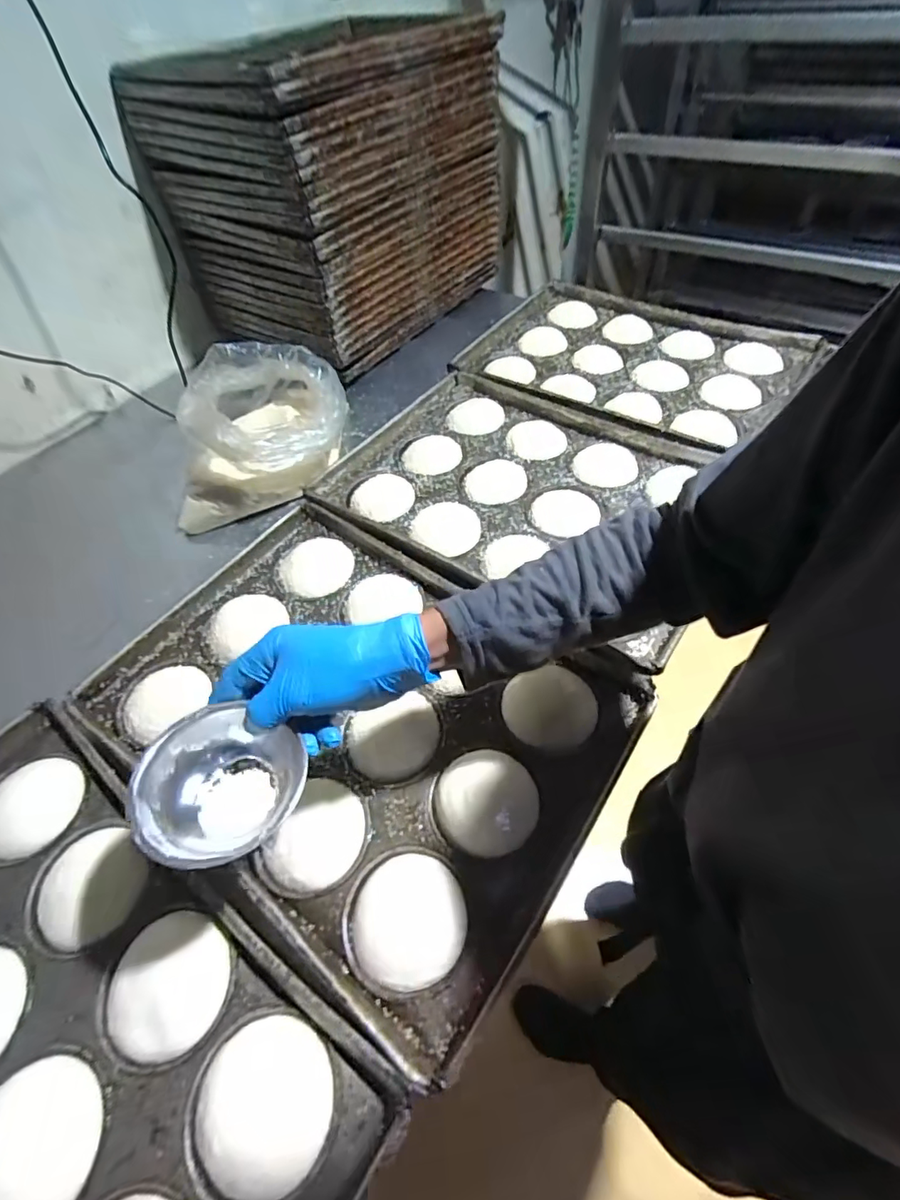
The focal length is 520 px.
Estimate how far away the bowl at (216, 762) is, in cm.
36.6
